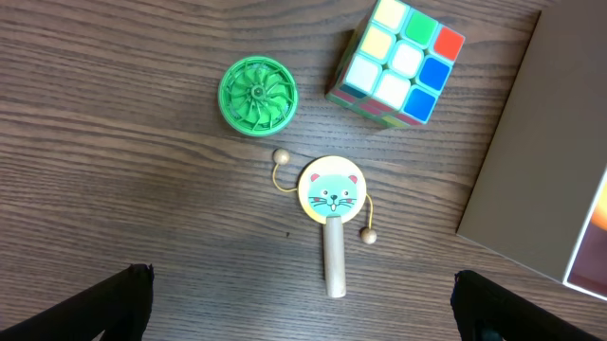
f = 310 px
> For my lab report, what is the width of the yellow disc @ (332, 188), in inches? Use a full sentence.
To grasp the yellow disc @ (332, 188), the gripper must open about 1.9 in.
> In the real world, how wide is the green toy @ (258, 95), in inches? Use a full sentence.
Edge to edge, the green toy @ (258, 95) spans 2.0 in.
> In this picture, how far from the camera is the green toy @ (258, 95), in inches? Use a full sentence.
The picture puts the green toy @ (258, 95) at a depth of 7.7 in.
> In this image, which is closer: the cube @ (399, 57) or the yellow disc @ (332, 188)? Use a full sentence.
In the comparison between the cube @ (399, 57) and the yellow disc @ (332, 188), the closer to the camera is the cube.
